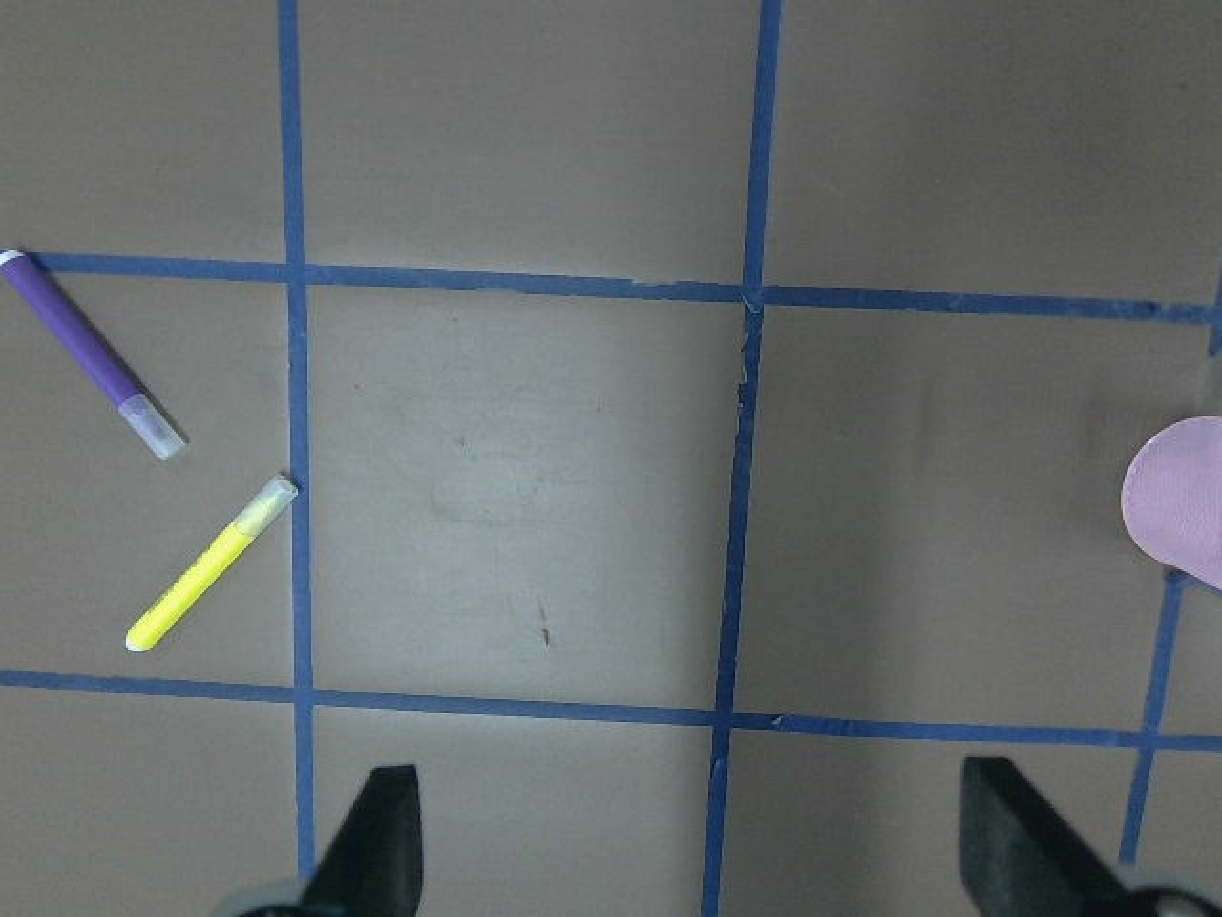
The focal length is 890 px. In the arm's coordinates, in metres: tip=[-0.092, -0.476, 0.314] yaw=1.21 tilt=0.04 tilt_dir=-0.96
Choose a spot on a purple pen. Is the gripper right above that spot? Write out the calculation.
Purple pen: pixel (88, 354)
Where the gripper would land: (656, 481)
Offset right in the picture ~ -0.299 m
Offset up in the picture ~ 0.076 m
Picture right, in the arm's axes = (cos(yaw), sin(yaw)) = (cos(1.21), sin(1.21)) = (0.353, 0.936)
Picture up, in the arm's axes = (-sin(yaw), cos(yaw)) = (-0.936, 0.353)
Move = offset right * picture right + offset up * picture up = -0.299 * (0.353, 0.936) + 0.076 * (-0.936, 0.353) = (-0.177, -0.253) m
New position = tip + move = (-0.092, -0.476) + (-0.177, -0.253) = (-0.269, -0.729) m
Distance to move = sqrt((-0.177)**2 + (-0.253)**2) = 0.309 m
Lined up (within 0.02 m)? 0.309 >= 0.02, so no
